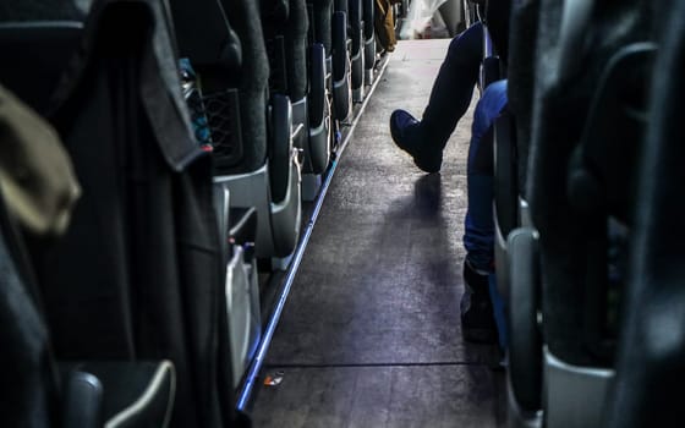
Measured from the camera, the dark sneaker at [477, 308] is 3.31m away.
